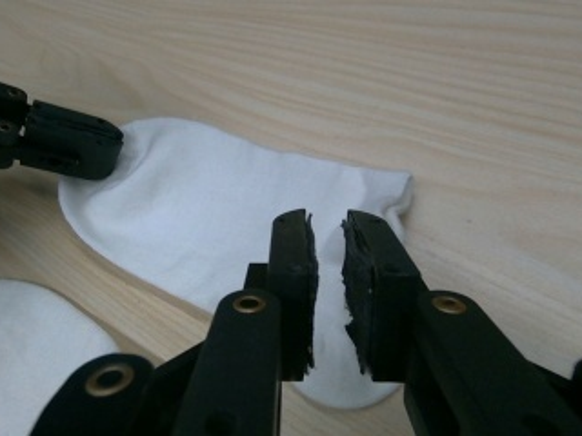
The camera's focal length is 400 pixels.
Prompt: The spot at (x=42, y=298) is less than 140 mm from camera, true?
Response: Nope

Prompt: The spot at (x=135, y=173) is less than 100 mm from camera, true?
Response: Nope

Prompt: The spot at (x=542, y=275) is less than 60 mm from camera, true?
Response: Nope

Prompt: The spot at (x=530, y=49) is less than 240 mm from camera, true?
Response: Yep

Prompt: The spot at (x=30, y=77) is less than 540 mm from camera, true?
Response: Yep

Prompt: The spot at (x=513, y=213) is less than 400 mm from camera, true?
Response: Yep

